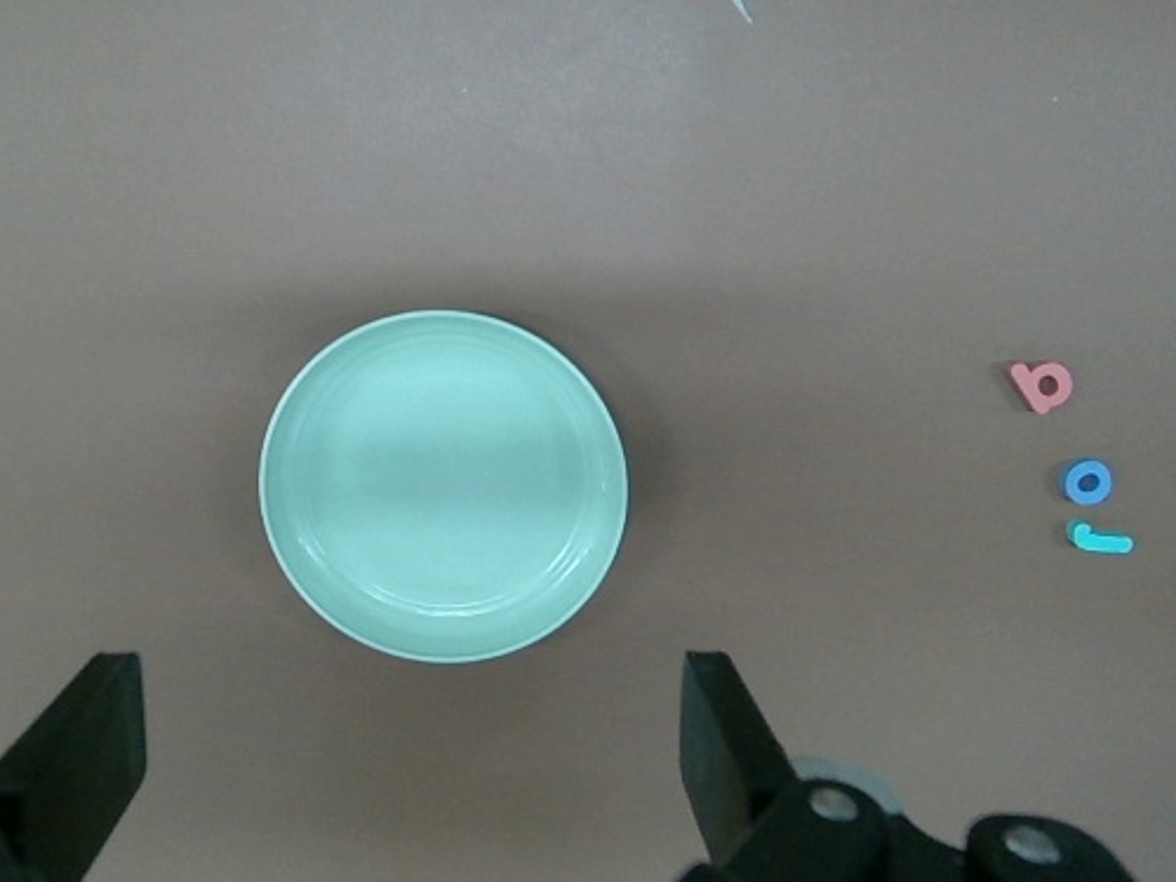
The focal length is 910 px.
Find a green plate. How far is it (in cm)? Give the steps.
Pixel: (443, 457)
Edge pixels: (262, 486), (626, 486)
Size in the image = 626 - 262 = 364 px
Real size: about 19.9 cm
Depth = focal length * real size / size in the image = 910 * 19.9 / 364 = 49.8 cm
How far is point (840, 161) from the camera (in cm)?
47.7
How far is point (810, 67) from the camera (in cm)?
46.9
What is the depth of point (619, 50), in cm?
47.3
